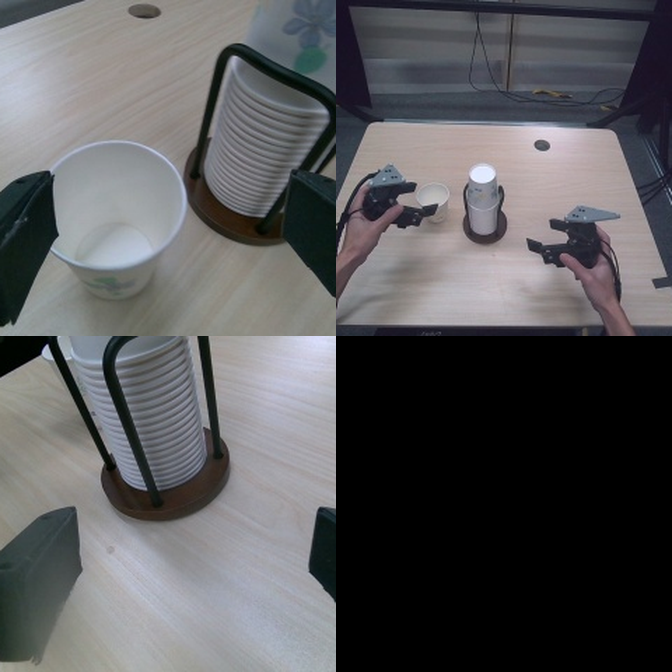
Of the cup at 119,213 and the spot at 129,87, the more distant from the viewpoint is the spot at 129,87.
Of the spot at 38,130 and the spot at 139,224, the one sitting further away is the spot at 38,130.
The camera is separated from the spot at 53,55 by 354 mm.
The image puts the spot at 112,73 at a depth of 343 mm.
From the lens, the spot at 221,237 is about 229 mm away.
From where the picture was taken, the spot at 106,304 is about 189 mm away.
